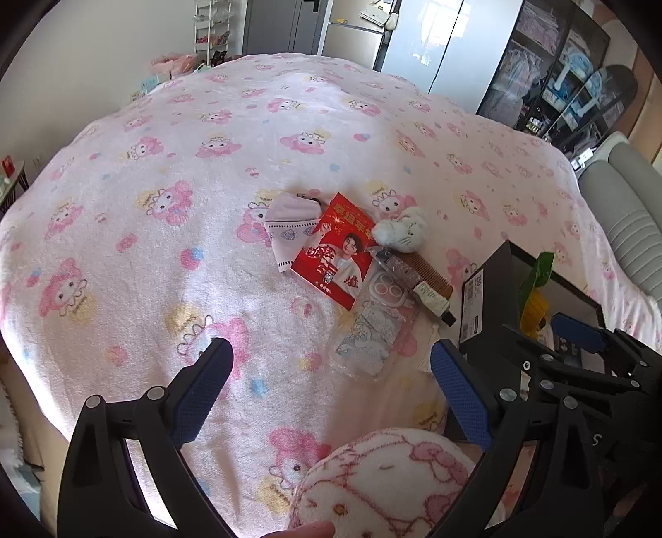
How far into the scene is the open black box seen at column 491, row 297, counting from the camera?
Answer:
Its depth is about 25.4 centimeters.
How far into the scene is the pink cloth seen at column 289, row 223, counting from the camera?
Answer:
Its depth is about 29.9 centimeters.
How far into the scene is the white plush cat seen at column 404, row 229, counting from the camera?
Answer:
Its depth is about 31.6 centimeters.
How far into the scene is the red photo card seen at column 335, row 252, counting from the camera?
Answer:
Its depth is about 29.4 centimeters.
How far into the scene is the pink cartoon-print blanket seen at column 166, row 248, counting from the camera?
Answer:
Its depth is about 24.8 centimeters.
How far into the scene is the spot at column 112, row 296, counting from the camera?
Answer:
Its depth is about 19.6 centimeters.
